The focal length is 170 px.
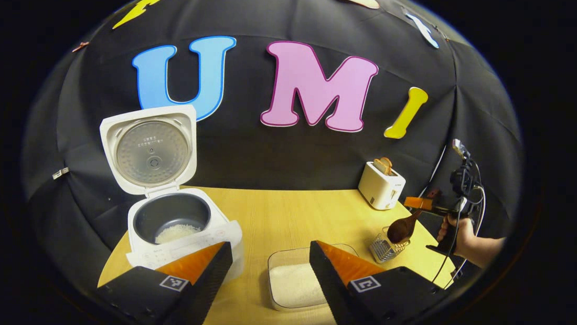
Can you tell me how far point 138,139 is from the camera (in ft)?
0.876

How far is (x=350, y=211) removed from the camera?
2.071ft

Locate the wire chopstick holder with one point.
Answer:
(385, 248)

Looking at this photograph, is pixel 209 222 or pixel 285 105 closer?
pixel 209 222

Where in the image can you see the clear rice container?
(298, 285)

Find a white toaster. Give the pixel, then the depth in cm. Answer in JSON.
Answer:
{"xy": [381, 185], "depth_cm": 60.3}

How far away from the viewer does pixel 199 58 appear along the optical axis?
32.7cm

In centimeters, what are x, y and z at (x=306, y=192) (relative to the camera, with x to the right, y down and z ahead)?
(8.0, 15.4, 73.9)

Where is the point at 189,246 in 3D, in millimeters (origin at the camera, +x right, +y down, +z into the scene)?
(-158, 155, 206)

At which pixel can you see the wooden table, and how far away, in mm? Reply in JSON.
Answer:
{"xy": [293, 212], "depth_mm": 595}

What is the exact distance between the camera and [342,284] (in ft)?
0.231

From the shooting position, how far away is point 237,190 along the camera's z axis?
2.262 feet

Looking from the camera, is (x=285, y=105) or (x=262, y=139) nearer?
(x=285, y=105)

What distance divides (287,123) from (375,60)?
15.27 inches

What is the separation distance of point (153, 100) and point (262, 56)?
0.356 m

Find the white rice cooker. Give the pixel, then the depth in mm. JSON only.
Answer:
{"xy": [165, 223], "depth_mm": 365}

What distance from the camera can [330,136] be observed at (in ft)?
1.837

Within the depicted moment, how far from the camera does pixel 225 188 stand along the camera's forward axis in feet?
2.145

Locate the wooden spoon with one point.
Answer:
[402, 228]

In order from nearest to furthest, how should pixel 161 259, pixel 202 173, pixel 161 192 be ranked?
pixel 161 259, pixel 161 192, pixel 202 173

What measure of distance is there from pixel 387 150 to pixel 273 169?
490mm

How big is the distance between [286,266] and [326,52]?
65.8 centimetres

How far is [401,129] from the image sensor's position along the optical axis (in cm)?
56.6
